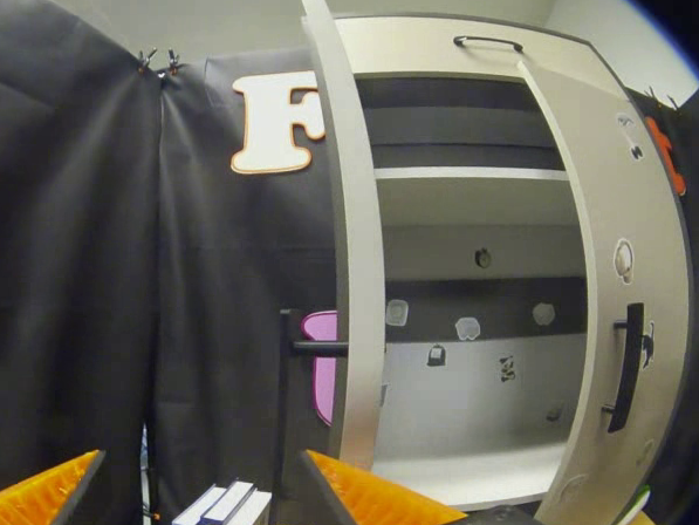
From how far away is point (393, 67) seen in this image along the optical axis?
0.452m

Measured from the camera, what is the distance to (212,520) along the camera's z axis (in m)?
0.363

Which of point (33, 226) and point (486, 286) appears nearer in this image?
point (33, 226)

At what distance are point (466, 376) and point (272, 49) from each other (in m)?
0.929

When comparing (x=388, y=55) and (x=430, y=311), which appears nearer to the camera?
(x=388, y=55)

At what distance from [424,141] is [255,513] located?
0.778 m

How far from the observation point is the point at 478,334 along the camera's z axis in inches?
25.26

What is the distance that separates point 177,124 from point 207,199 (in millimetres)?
244

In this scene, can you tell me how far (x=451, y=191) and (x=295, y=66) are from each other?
1.852 ft

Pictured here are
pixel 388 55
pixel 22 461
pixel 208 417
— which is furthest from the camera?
pixel 208 417

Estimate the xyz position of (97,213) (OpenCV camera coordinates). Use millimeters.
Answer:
(-380, -96, 479)

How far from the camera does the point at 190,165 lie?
0.742 meters

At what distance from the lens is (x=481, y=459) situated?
50.3cm

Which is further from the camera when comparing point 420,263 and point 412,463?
point 420,263

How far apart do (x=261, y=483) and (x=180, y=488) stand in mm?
172

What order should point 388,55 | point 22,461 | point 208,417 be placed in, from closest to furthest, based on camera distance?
point 22,461 → point 388,55 → point 208,417

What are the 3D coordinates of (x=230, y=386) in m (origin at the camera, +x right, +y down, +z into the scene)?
(-0.222, 0.276, 0.667)

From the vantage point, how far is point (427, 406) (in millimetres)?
622

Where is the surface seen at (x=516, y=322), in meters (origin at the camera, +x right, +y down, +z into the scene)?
(0.321, 0.111, 0.640)

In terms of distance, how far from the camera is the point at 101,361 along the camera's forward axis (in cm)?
44.7

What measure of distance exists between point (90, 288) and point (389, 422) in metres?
0.563

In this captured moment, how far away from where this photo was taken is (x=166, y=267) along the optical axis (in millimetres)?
660

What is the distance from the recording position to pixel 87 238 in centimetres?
44.6
